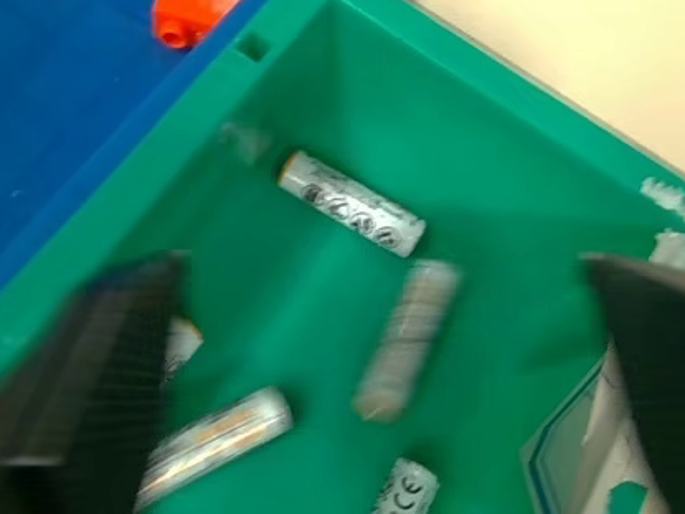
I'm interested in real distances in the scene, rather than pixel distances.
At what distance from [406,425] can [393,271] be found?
0.049m

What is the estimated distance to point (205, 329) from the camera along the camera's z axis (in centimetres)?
20.0

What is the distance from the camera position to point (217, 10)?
0.215m

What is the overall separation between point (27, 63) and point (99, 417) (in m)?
0.188

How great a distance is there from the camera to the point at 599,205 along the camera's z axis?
0.556 ft

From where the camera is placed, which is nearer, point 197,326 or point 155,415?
point 155,415

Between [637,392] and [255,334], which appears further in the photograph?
[255,334]

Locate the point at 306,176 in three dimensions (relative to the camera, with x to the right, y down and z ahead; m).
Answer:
(-0.012, -0.026, 0.209)

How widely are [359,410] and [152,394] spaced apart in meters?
0.133

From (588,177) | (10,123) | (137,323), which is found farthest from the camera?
(10,123)

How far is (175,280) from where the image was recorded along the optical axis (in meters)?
0.090

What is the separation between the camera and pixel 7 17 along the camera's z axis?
0.214 m

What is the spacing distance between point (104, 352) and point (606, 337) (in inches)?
2.76

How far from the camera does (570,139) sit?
161 millimetres

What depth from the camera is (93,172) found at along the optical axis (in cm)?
14.3

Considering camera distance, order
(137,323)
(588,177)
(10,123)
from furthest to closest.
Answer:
(10,123), (588,177), (137,323)

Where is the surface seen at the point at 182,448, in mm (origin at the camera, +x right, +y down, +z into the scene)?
(-47, 56, 190)

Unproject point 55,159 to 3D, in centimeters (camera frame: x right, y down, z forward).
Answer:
(-9.4, -3.2, 20.5)

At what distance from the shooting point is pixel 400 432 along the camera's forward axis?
208mm

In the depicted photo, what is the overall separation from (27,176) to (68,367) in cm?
15.9

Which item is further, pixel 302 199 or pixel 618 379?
pixel 302 199

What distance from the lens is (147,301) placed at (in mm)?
79

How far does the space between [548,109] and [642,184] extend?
28mm
